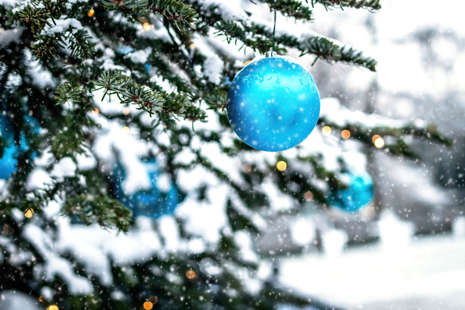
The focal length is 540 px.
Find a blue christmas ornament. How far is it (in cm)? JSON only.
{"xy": [273, 103], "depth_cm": 44.7}
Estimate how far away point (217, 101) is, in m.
0.52
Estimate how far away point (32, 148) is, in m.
0.55
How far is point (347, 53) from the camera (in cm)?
51.7
